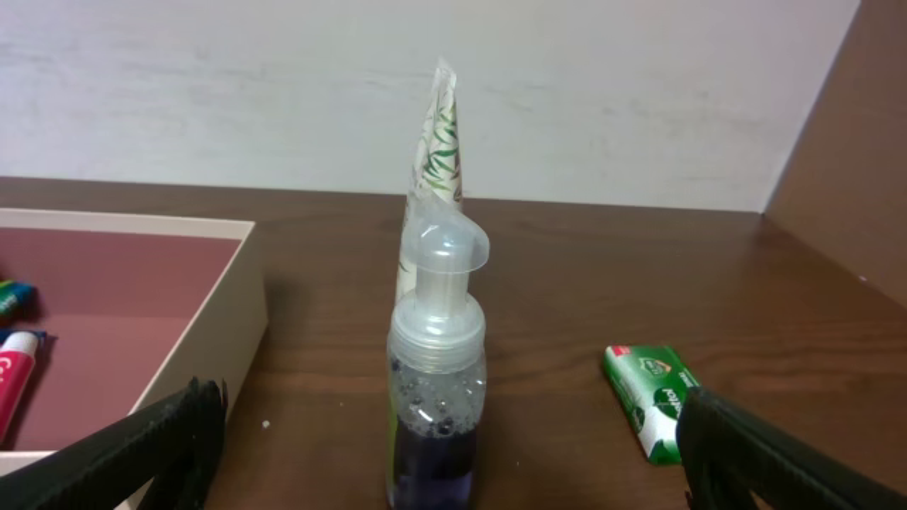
Nudging the green packet at (x=649, y=377) so it sits nearer the image's vertical centre line means moving it which way, left or right?
Answer: left
If the green packet at (x=649, y=377) were pushed toward the left edge of the photo, would it get horizontally farther from the bottle at (x=435, y=339)?
Answer: no
If a flash went off at the camera, which object would its light reach last, the bottle at (x=435, y=339) or the green packet at (x=649, y=377)?
Answer: the green packet
